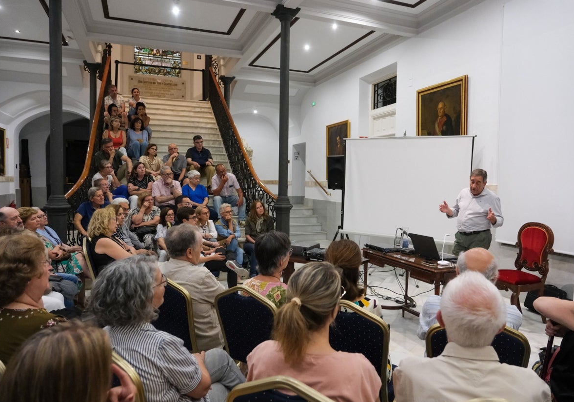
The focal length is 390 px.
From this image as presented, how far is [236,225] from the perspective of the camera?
18.5ft

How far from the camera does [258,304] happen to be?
1881 mm

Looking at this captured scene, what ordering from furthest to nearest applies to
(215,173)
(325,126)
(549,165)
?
(325,126)
(215,173)
(549,165)

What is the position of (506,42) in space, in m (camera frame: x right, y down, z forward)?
(2.75, -1.99, 4.84)

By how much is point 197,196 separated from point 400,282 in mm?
3219

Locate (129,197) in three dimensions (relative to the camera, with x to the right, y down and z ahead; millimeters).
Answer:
(-2248, -53, 5524)

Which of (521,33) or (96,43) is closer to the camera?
(521,33)

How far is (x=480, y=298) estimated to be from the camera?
119 cm

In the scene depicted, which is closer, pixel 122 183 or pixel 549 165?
pixel 549 165

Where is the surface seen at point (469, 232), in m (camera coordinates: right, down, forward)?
(2.05, 0.36, 4.35)

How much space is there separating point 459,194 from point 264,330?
3526 millimetres

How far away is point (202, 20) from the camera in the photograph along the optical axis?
21.9ft

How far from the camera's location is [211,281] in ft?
7.26

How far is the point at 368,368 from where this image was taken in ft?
3.89

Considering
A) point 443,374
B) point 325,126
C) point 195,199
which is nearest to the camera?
point 443,374

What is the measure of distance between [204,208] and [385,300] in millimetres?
2447

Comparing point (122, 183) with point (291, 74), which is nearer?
point (122, 183)

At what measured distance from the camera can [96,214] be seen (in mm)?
3159

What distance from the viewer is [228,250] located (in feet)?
15.9

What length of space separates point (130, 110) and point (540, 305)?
7477mm

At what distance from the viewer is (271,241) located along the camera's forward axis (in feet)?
7.44

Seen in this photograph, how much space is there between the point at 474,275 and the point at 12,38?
9145mm

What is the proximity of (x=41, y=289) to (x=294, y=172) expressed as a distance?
9638mm
